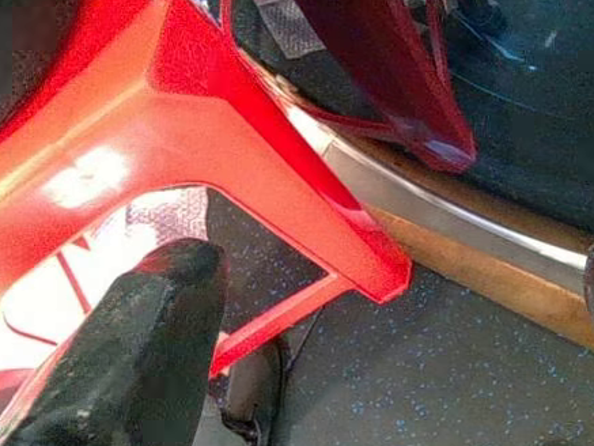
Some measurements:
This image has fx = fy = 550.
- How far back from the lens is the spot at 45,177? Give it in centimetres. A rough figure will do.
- ~27 centimetres.
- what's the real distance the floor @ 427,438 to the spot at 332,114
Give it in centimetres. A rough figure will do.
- ~36 centimetres.
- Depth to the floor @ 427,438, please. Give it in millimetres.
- ~584 millimetres.
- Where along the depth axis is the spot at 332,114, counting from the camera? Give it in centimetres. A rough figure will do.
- ~56 centimetres.
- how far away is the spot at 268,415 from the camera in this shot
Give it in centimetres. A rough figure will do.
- ~62 centimetres.
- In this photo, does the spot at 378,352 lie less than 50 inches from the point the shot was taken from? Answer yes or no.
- Yes.
